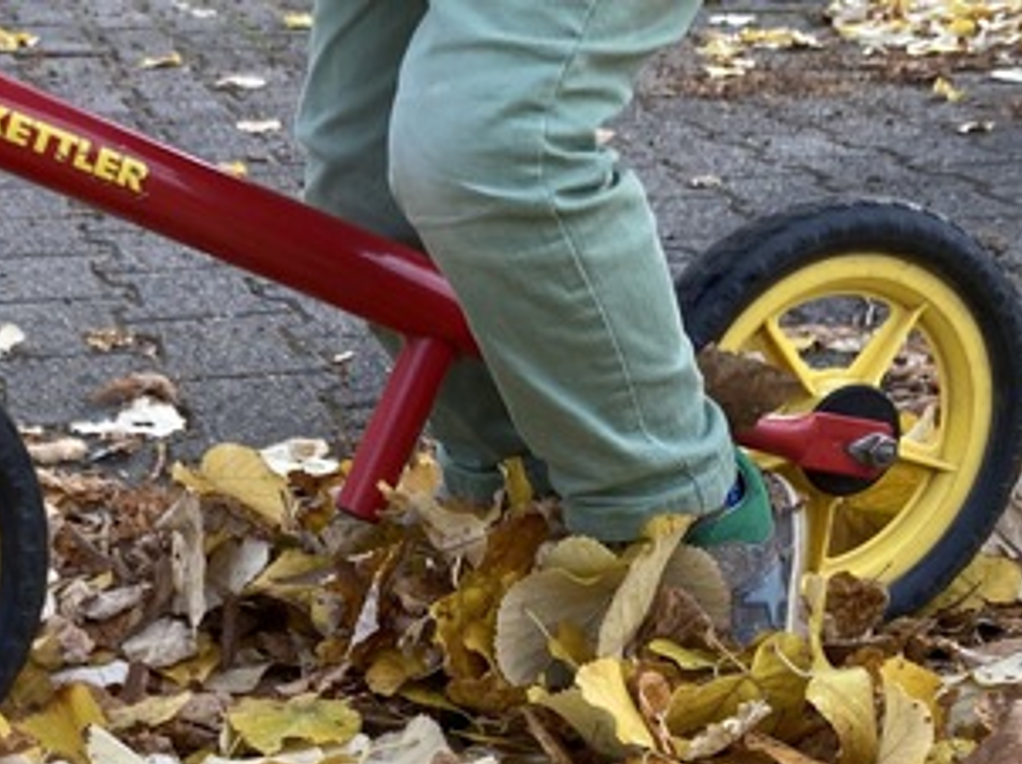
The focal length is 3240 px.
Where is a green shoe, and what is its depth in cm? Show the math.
Position in the image: (759, 552)
Edges: (752, 461), (763, 633)
Size in pixels = sqrt((763 - 752)**2 + (633 - 461)**2) = 172 px
Real size ~ 9.7 cm
Distance from the camera = focal length * real size / size in pixels = 3240 * 9.7 / 172 = 182.7 cm
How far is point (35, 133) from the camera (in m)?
1.74
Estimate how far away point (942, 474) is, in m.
2.00
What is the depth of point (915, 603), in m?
1.99
